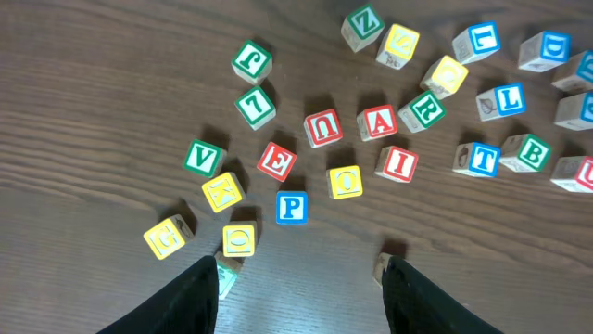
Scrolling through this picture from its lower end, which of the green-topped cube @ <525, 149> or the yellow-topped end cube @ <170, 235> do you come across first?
The yellow-topped end cube.
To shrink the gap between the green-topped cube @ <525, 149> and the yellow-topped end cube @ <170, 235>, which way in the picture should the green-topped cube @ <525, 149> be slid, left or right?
Left.
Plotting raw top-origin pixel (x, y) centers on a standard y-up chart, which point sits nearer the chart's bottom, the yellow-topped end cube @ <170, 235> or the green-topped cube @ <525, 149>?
The green-topped cube.
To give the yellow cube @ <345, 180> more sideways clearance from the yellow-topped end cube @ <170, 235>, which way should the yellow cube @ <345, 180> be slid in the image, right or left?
Right.
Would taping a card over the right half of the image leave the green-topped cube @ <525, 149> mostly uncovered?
No.
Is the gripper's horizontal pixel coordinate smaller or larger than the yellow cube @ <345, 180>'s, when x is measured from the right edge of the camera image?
Larger.
